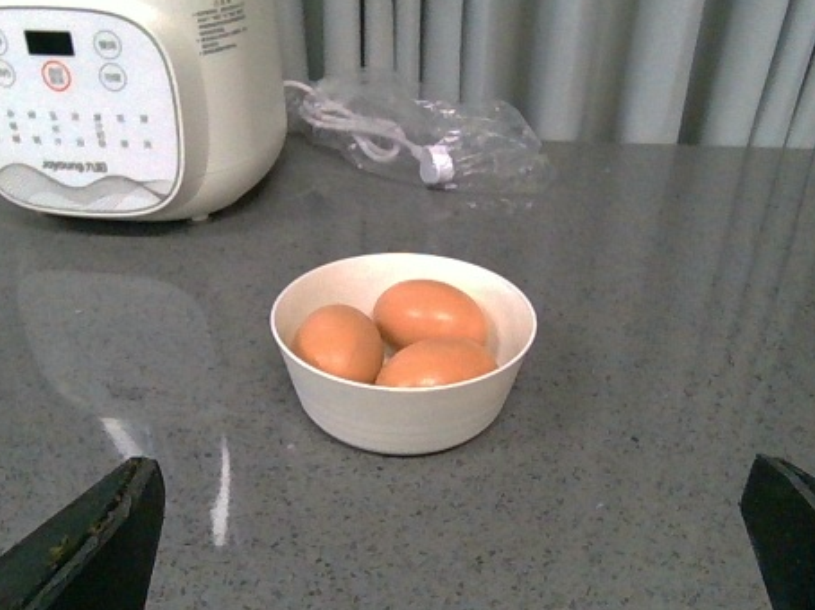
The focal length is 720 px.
<question>Tell me whether the white countertop kitchen appliance seen at <115, 58> is left or right of the end effector.</question>
<answer>Left for the white countertop kitchen appliance seen at <115, 58>.</answer>
<question>how far do I still have to push forward to be even with the white countertop kitchen appliance seen at <115, 58>
Round it.</question>
<answer>Approx. 37 cm.</answer>
<question>In the direction the fingers point, how far is the uppermost egg seen at <419, 309> ahead of the jaws? Round it.</question>
<answer>Roughly 22 cm ahead of the tips.</answer>
<question>In the direction the gripper is pointing, how far off is the white bowl seen at <386, 420>? Round it.</question>
<answer>Something like 15 cm.</answer>
